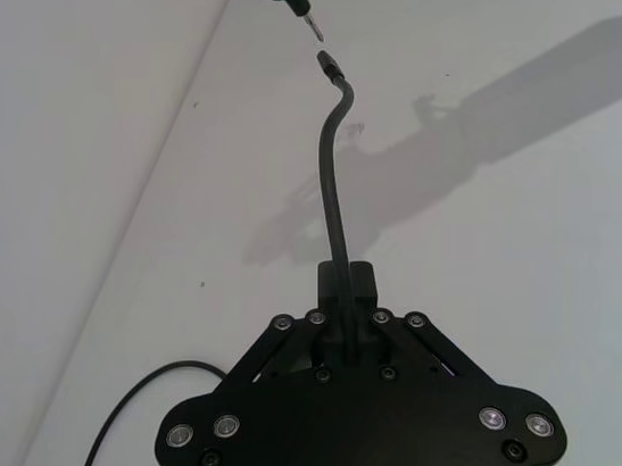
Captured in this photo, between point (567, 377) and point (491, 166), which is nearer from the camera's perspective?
point (567, 377)

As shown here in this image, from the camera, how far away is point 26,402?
39.2 cm

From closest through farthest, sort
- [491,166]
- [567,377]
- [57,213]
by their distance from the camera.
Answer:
[567,377] → [491,166] → [57,213]

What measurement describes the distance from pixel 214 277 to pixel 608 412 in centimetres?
29.0

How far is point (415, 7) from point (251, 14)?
252mm

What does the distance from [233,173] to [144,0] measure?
9.81 inches

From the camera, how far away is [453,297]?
0.889 ft

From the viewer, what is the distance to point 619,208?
0.246 meters

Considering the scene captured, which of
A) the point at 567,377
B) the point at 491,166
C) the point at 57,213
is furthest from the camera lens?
the point at 57,213

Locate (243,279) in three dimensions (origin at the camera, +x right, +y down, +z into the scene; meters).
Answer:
(-0.054, 0.037, 0.367)

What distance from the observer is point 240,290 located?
14.28 inches

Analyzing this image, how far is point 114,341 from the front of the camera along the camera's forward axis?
40.0 cm

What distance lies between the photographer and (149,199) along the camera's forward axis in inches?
19.09

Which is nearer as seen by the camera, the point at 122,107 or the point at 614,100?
the point at 614,100

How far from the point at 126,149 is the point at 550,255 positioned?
1.392 feet

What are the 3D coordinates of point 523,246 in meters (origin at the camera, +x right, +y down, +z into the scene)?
(0.129, 0.008, 0.265)

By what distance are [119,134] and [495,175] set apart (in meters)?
0.381

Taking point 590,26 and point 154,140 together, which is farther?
point 154,140

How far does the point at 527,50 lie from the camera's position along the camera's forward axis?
0.332 metres

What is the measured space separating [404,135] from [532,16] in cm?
13.9

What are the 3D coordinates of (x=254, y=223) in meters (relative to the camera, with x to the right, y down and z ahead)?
(-0.049, -0.008, 0.393)

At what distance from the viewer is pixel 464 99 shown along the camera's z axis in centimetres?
33.9

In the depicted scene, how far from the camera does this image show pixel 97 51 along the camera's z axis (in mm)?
462
